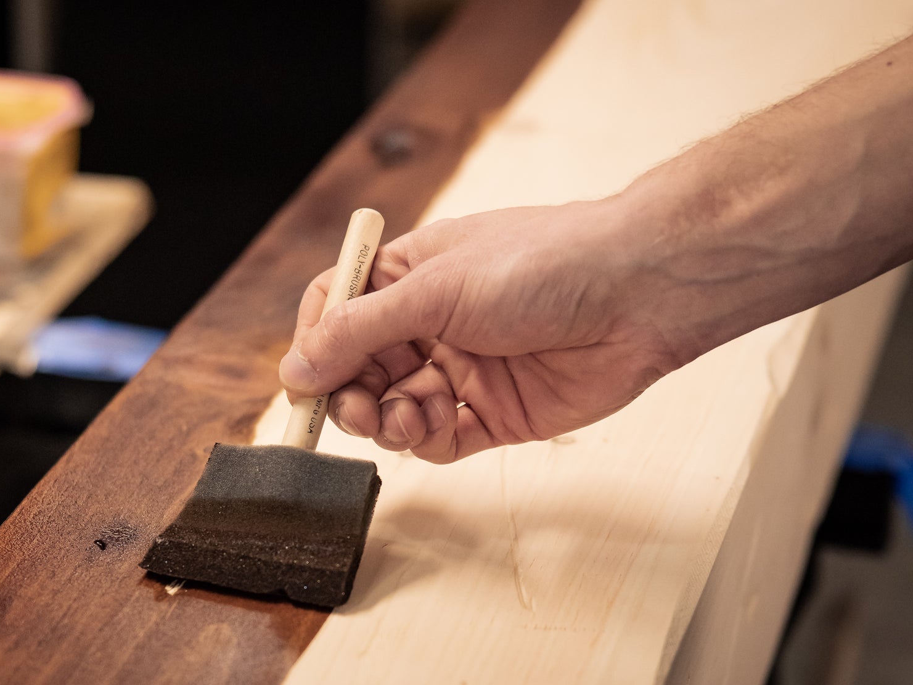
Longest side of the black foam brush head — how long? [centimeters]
about 7.3cm
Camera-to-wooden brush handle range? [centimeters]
about 61.9cm
